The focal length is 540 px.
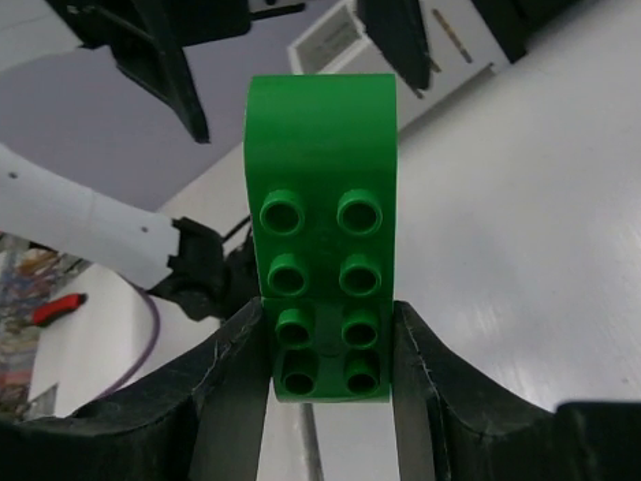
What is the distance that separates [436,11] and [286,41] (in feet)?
0.905

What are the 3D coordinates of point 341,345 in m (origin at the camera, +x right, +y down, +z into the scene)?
(0.005, 0.026, 0.136)

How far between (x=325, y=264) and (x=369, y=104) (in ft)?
0.123

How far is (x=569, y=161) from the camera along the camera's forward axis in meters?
0.469

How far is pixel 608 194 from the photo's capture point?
0.432 metres

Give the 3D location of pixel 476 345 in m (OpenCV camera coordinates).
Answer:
(0.135, 0.090, 0.455)

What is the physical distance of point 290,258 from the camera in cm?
12.3

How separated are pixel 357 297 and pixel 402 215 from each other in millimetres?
460

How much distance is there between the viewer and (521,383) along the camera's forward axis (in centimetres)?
41.6

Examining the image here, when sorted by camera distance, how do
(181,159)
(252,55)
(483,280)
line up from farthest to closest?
(181,159)
(252,55)
(483,280)

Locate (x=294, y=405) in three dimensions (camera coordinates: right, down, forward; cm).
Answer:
(-2.6, 17.0, 55.4)

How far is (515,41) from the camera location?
538 mm

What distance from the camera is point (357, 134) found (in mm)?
112

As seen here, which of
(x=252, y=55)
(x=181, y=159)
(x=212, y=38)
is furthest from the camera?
(x=181, y=159)

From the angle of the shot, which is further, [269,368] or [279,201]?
[269,368]

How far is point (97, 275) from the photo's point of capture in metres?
0.997

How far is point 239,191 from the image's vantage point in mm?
791

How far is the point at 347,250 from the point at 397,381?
0.103ft

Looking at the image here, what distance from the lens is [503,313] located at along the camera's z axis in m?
0.451

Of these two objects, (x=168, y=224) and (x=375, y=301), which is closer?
(x=375, y=301)

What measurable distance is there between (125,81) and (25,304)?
190.4 centimetres

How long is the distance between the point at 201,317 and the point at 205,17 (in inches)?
16.53

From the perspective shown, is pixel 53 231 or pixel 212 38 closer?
pixel 212 38
